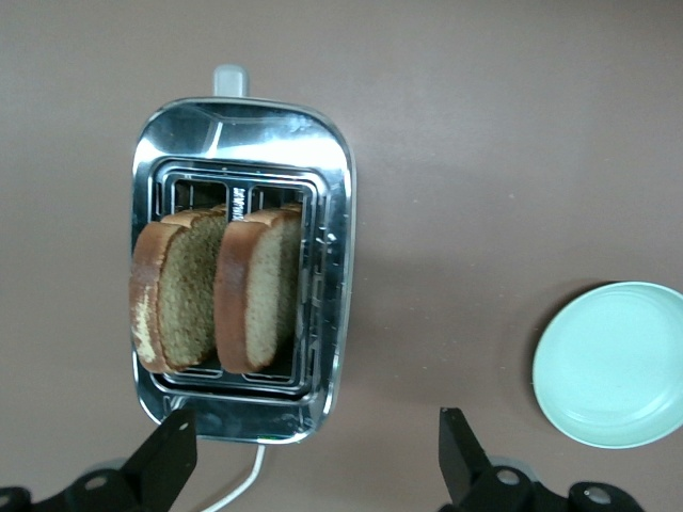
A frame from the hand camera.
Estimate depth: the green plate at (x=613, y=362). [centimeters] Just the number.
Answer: 47.4
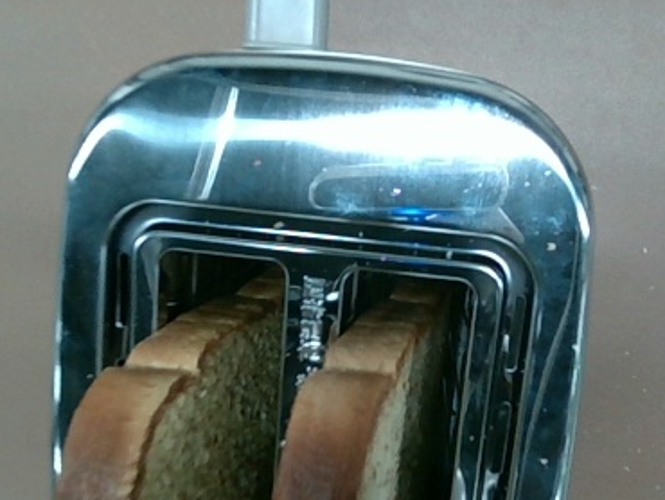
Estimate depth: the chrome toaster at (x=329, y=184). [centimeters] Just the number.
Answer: 18.6
